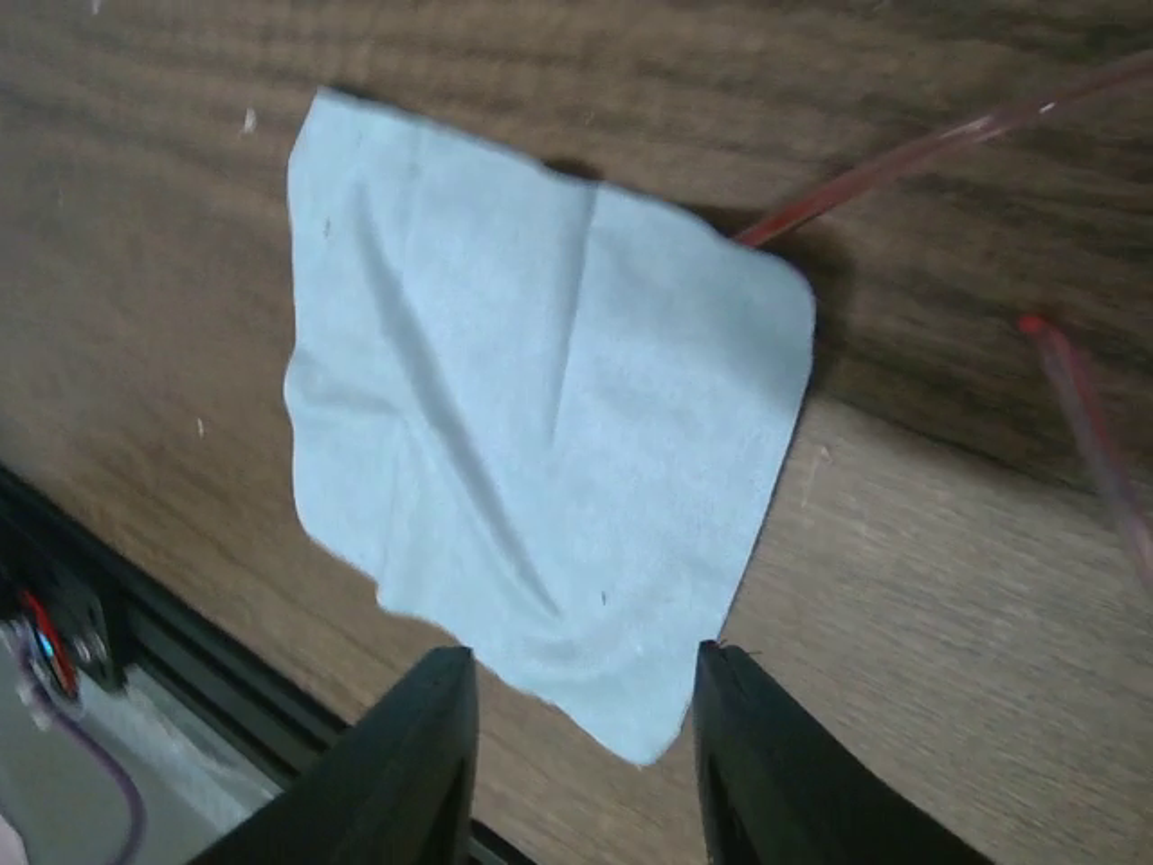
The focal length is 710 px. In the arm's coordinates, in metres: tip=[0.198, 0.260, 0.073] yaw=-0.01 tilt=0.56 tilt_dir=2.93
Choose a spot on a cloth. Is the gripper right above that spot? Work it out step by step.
Cloth: at (546, 379)
Going straight down, the gripper lands at: (739, 520)
Gap right in the picture ≈ -0.046 m
Gap up in the picture ≈ 0.024 m
Picture right, in the arm's axes = (cos(yaw), sin(yaw)) = (cos(-0.01), sin(-0.01)) = (1.000, -0.010)
Picture up, in the arm's axes = (-sin(yaw), cos(yaw)) = (0.010, 1.000)
Move = gap right · picture right + gap up · picture up = -0.046 · (1.000, -0.010) + 0.024 · (0.010, 1.000) = (-0.046, 0.024) m
Target = tip + move = (0.198, 0.260) + (-0.046, 0.024) = (0.152, 0.284) m
Length of the move = √((-0.046)² + 0.024²) = 0.052 m
Lined up (within 0.02 m)? 0.052 ≥ 0.02, so no
